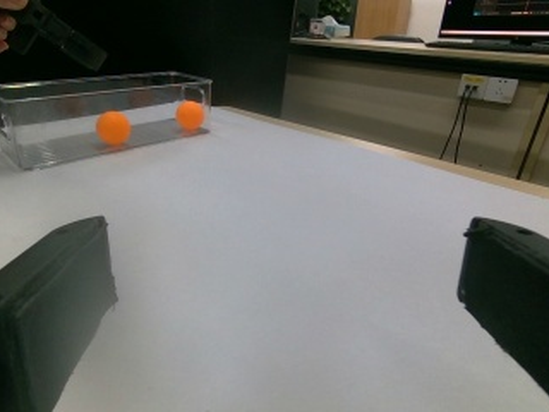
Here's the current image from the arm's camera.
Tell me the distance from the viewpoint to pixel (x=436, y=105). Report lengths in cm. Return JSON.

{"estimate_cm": 148.0}

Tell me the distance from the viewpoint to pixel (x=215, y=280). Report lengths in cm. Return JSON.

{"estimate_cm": 23.6}

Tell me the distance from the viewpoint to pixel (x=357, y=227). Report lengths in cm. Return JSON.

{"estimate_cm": 30.9}

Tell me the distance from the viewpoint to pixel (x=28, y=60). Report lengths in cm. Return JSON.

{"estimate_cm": 67.9}

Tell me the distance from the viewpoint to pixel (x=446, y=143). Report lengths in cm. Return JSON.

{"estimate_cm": 150.1}

